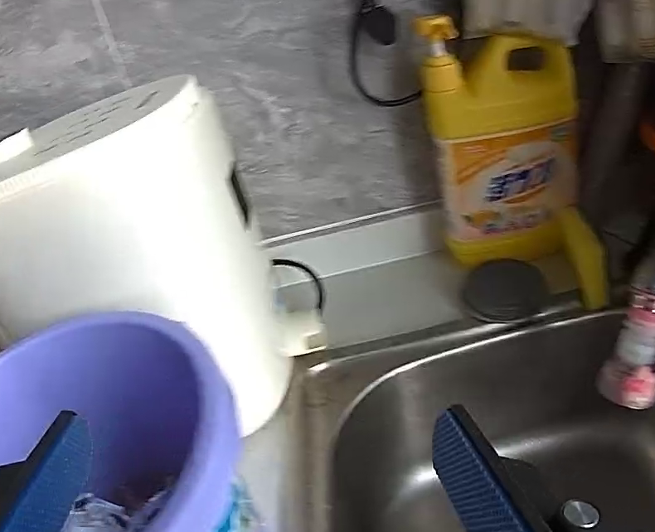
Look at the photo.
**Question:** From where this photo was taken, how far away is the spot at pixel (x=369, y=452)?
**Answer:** 0.411 m

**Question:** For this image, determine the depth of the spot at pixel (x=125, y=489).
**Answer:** 0.317 m

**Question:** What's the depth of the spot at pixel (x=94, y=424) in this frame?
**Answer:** 0.294 m

